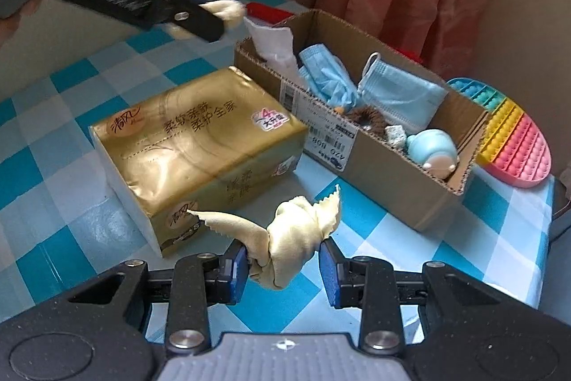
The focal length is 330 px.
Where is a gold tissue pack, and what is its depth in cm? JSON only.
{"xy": [199, 146], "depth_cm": 20.9}
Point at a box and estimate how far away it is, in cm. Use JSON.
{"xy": [386, 168], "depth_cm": 25.0}
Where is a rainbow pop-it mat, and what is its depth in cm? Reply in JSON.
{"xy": [515, 137], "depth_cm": 38.0}
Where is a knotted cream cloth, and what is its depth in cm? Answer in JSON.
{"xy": [288, 239], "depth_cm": 12.8}
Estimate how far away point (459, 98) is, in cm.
30.2
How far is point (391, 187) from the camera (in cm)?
25.8
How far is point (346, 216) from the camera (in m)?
0.269
